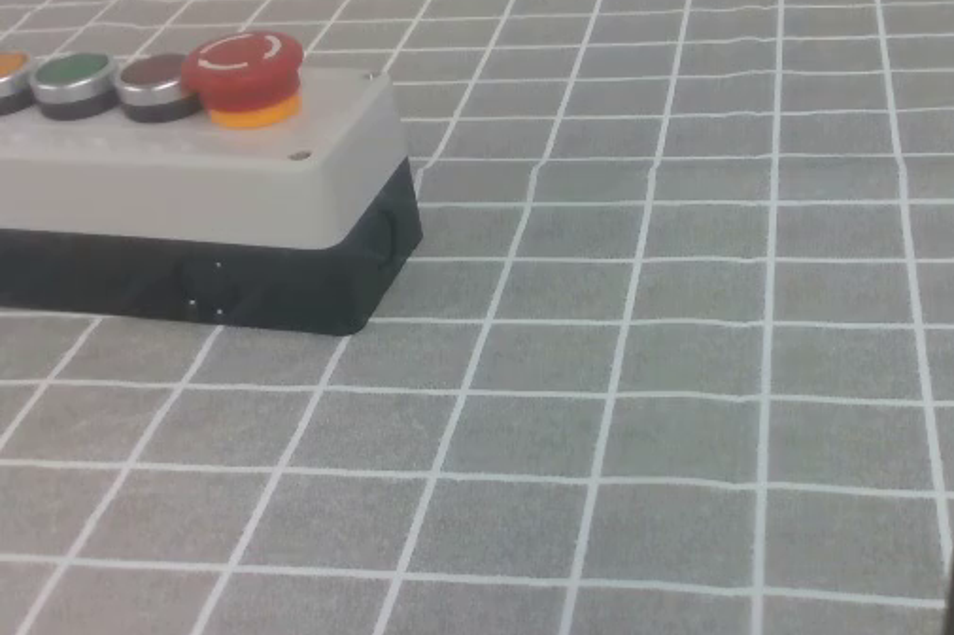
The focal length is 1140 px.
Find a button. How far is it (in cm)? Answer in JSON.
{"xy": [240, 74], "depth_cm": 36.1}
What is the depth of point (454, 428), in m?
0.35
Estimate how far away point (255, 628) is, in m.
0.30
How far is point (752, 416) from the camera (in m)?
0.34
